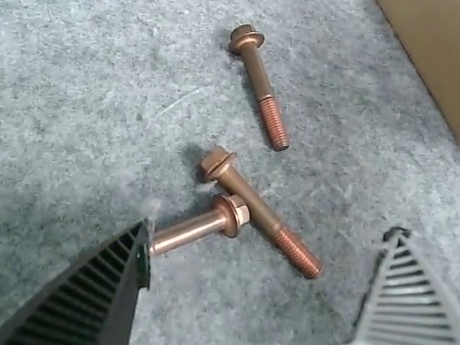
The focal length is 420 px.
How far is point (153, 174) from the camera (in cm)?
19.6
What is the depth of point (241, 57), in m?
0.25
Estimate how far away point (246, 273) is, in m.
0.19
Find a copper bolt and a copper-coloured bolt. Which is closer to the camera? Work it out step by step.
Copper bolt: at (246, 40), depth ≈ 24.7 cm
Copper-coloured bolt: at (229, 214), depth ≈ 18.5 cm
Compare the depths: 18.5 < 24.7
Closer to the camera: copper-coloured bolt
